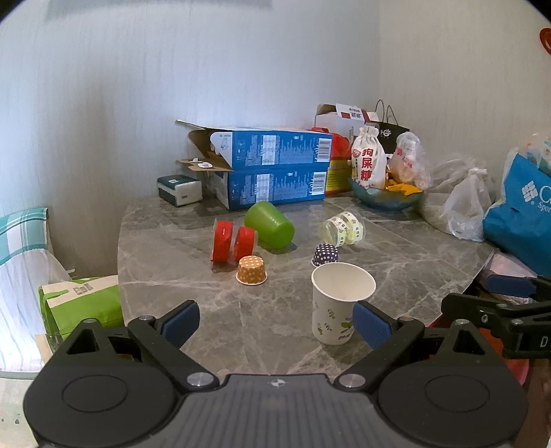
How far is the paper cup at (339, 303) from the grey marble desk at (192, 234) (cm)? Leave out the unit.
38.1
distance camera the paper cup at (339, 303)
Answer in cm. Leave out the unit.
24.0
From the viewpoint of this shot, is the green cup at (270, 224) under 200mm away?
no
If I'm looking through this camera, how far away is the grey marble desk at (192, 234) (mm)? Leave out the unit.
527
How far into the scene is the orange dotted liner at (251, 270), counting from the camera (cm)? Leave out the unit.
37.6
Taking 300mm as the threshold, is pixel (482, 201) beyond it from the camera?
yes
